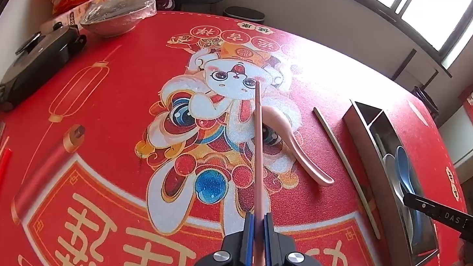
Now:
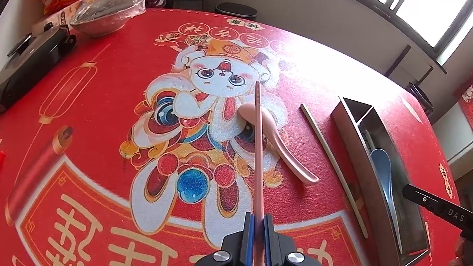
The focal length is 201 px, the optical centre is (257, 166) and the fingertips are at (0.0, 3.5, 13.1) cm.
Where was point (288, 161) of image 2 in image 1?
[303, 163]
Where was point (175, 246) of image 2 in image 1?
[193, 247]
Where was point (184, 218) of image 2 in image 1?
[202, 219]
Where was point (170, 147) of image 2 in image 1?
[187, 147]
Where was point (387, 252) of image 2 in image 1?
[398, 253]
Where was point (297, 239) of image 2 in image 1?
[314, 240]
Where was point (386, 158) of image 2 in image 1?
[396, 161]
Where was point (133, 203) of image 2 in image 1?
[150, 203]
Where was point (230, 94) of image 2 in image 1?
[245, 96]
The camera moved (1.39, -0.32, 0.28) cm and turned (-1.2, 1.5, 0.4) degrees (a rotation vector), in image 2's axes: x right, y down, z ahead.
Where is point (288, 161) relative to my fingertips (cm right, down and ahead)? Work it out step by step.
Same point in image 1: (303, 163)
Lens distortion: small
With the camera's turn undone = (303, 163) rotated by (1.2, -1.5, -0.4) degrees = (297, 159)
Shift in x = 297 - 288 = 9 px, too small to triangulate
Depth: about 24.3 cm
Right of the camera = (x - centre x) * depth / focal length = (288 - 257) * 24.3 / 201 = 3.7 cm
Down from the camera = (y - centre y) * depth / focal length = (161 - 166) * 24.3 / 201 = -0.6 cm
From the fingertips = (right, down, depth) - fingertips = (3.7, -0.6, 24.3) - (0.0, 3.5, 13.1) = (3.7, -4.1, 11.2) cm
Between the fingers? no
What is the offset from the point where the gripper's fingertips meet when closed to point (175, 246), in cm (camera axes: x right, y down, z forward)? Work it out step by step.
Same point in image 1: (193, 247)
Lens distortion: too large to triangulate
Depth: about 16.7 cm
Right of the camera: about -7.7 cm
Down from the camera: about 7.5 cm
From the fingertips = (right, down, depth) - fingertips = (-7.7, 7.5, 16.7) - (0.0, 3.5, 13.1) = (-7.7, 4.0, 3.6) cm
Between the fingers? no
